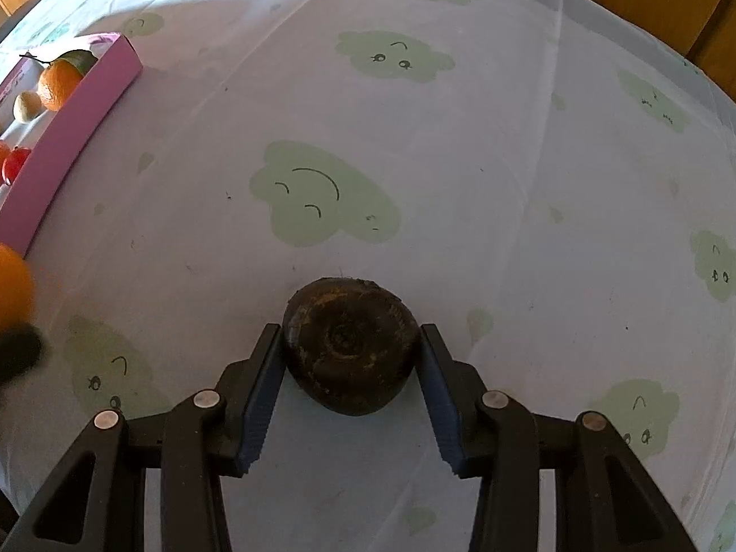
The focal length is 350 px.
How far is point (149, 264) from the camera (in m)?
0.14
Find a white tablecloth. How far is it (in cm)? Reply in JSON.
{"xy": [414, 139], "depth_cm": 15.3}
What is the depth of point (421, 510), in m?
0.10
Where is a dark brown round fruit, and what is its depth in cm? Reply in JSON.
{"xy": [350, 343], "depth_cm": 10.2}
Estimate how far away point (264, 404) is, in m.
0.09
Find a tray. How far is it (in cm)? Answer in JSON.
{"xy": [74, 139], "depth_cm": 14.9}
